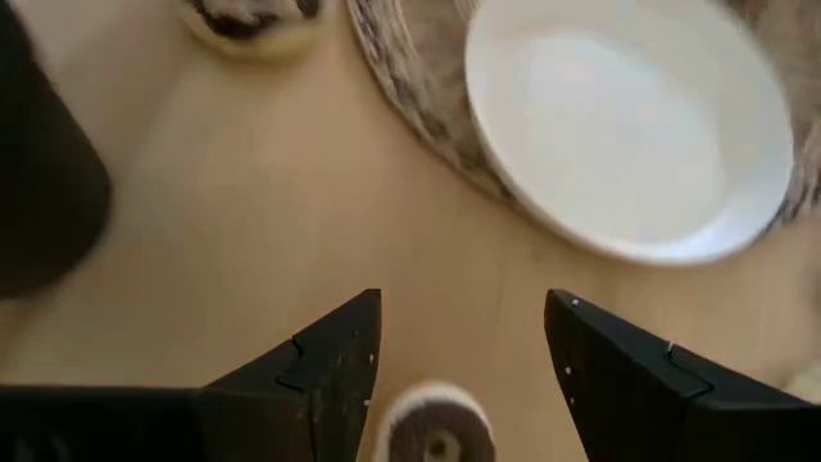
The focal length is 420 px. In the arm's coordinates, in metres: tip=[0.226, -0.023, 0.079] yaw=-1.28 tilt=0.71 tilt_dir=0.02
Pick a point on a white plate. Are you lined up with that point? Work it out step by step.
White plate: at (631, 113)
Spot straight below the gripper: (392, 338)
Error right in the image ≈ 0.140 m
Error up in the image ≈ 0.134 m
Image right, in the arm's axes = (cos(yaw), sin(yaw)) = (cos(-1.28), sin(-1.28)) = (0.287, -0.958)
Image up, in the arm's axes = (-sin(yaw), cos(yaw)) = (0.958, 0.287)
Move = error right × image right + error up × image up = 0.140 × (0.287, -0.958) + 0.134 × (0.958, 0.287) = (0.169, -0.096) m
New position = tip + move = (0.226, -0.023) + (0.169, -0.096) = (0.395, -0.119) m
Distance to move = √(0.169² + (-0.096)²) = 0.194 m
Lined up (within 0.02 m)? 0.194 ≥ 0.02, so no
